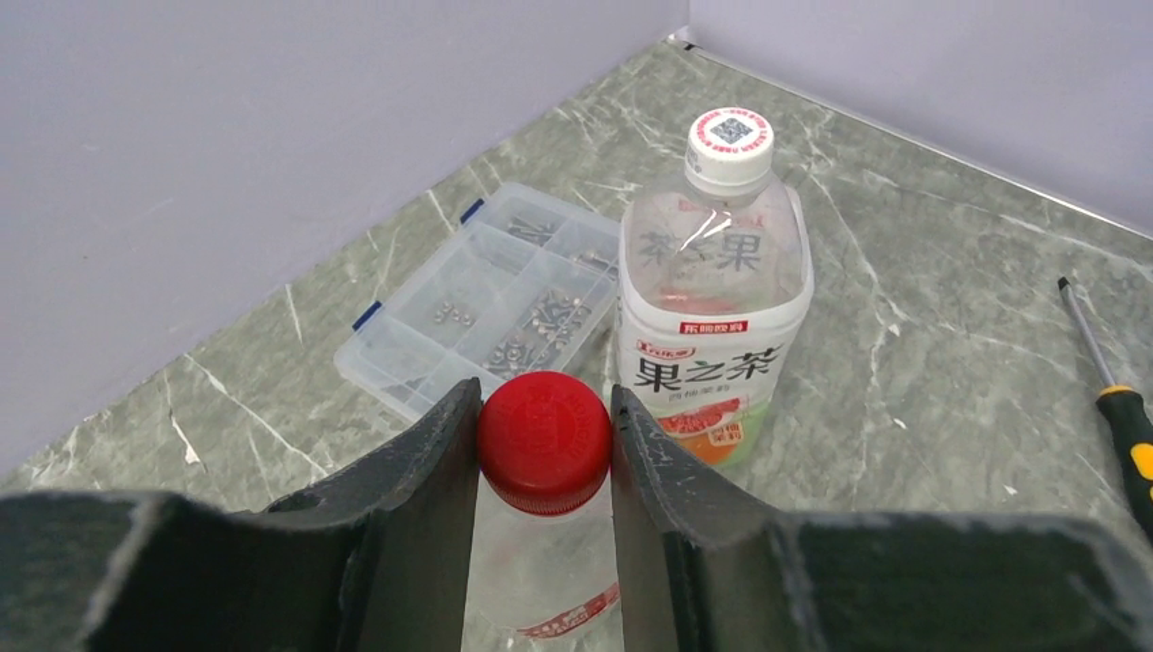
### If every pixel's x is replaced by the image width minus x, which side of the red cap at (x=545, y=427) does the white cap at (x=730, y=135) land on, right or left?
left

### Does moving the white cap at (x=730, y=135) a short way to the right in the image take it farther from the red cap at (x=545, y=427)?
yes

### Would `dist(the white cap at (x=730, y=135)) > dist(the red cap at (x=545, y=427))` evaluate to true, with dist measured from the camera?
yes

